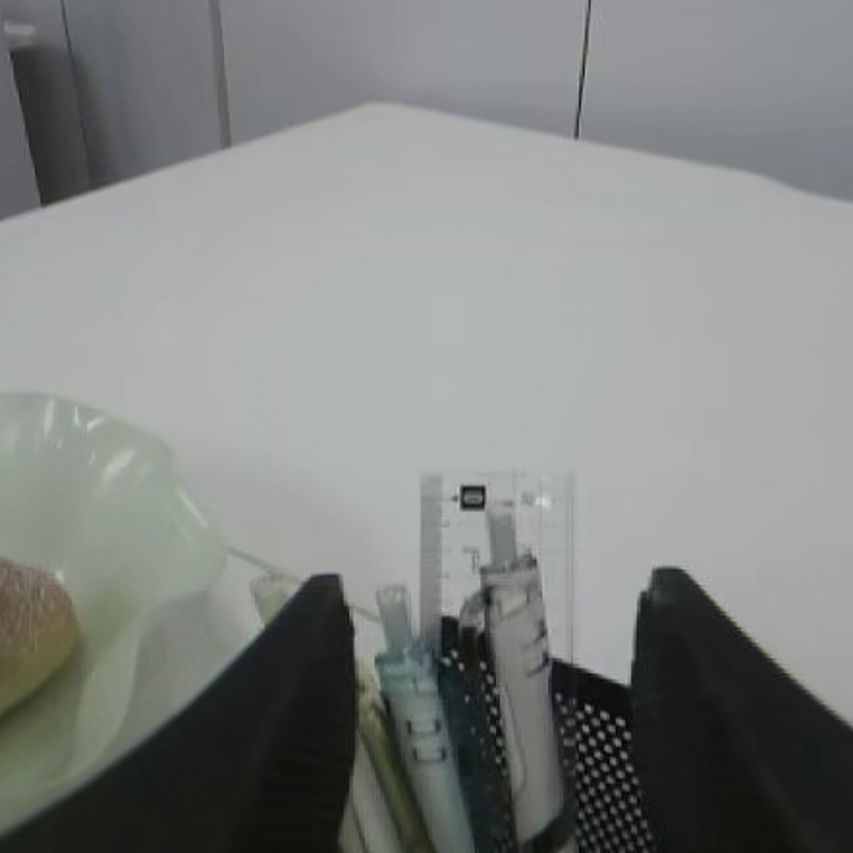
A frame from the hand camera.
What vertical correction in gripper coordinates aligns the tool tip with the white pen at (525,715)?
Down by 43 mm.
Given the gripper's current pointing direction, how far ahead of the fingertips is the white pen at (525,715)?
Approximately 26 mm.
